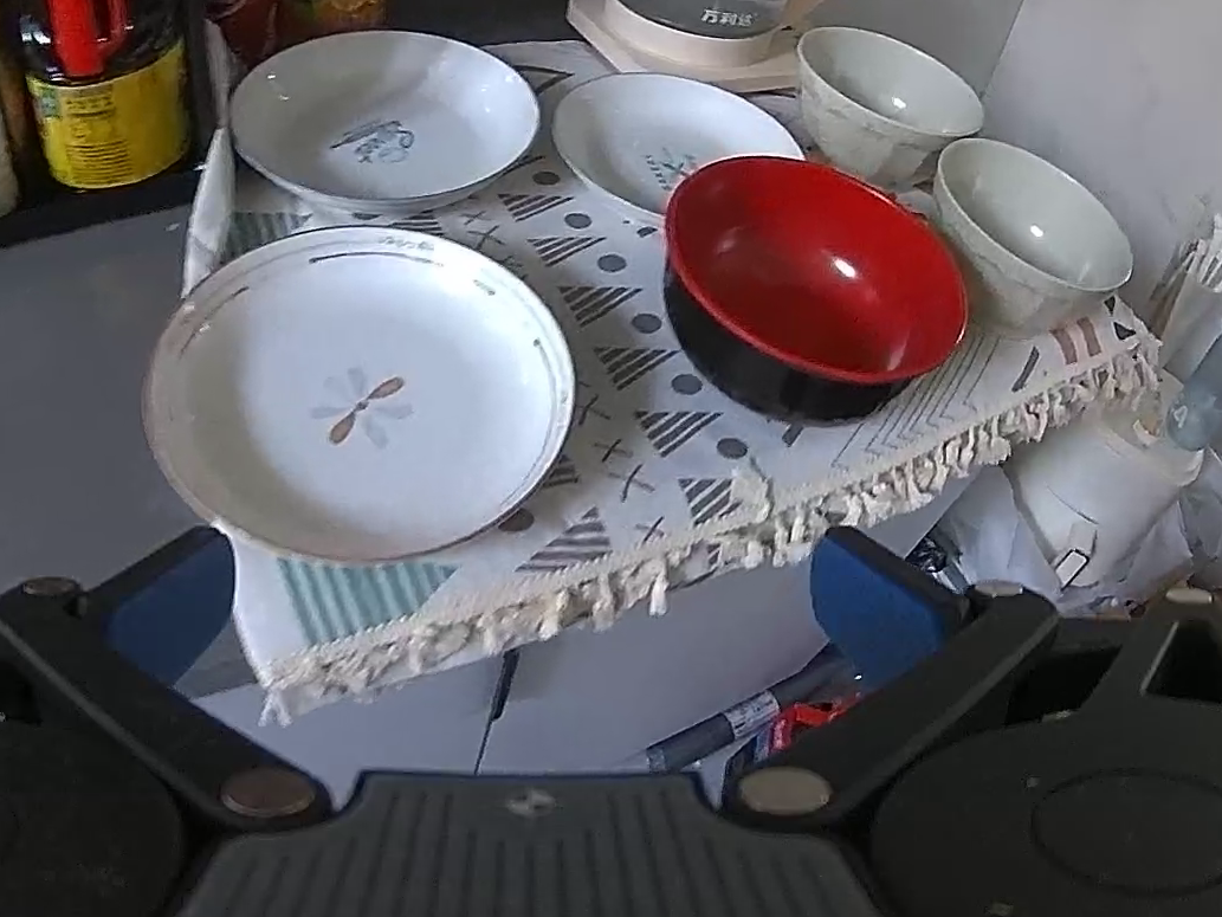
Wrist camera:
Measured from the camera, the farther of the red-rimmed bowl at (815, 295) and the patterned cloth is the red-rimmed bowl.
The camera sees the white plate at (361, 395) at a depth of 17.2 inches.
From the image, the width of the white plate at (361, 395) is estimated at 8.0 inches.
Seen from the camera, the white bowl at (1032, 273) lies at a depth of 18.6 inches.
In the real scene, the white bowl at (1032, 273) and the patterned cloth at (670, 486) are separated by 10.4 inches, point to point.
